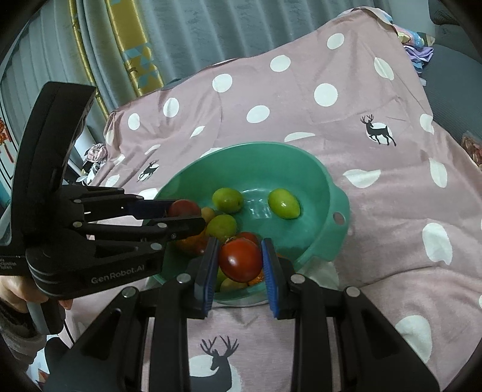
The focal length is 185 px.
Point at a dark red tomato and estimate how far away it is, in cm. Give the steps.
Location: (184, 208)
Endpoints: (168, 208), (200, 207)
Span in the image = sqrt((200 - 168)**2 + (208 - 207)**2) = 32 px
Actual span ~ 3.0 cm
Distance = focal length * actual span / span in the image = 185 * 3.0 / 32 = 17.3 cm
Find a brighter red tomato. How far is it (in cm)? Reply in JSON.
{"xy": [241, 259], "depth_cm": 10.5}
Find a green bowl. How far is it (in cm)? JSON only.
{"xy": [331, 193], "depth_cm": 14.0}
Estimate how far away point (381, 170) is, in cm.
22.2
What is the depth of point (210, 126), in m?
0.53
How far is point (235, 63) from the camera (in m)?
0.51
